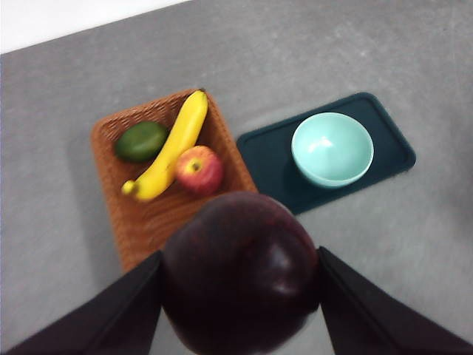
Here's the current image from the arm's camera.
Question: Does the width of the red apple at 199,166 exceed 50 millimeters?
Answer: Yes

